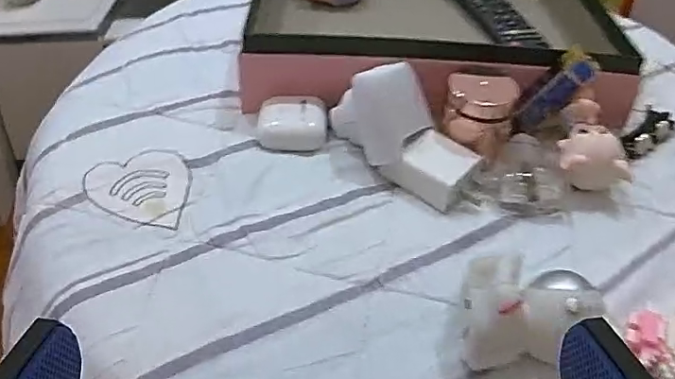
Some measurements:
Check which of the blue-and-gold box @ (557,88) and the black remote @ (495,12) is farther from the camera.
The black remote.
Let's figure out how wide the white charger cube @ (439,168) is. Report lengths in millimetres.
42 millimetres.
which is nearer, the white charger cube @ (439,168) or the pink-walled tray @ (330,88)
The white charger cube.
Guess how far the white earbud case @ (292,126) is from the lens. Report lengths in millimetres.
359 millimetres.
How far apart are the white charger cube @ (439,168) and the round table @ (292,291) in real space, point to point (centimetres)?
11.2 centimetres.
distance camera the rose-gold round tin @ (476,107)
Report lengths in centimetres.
33.4 centimetres.
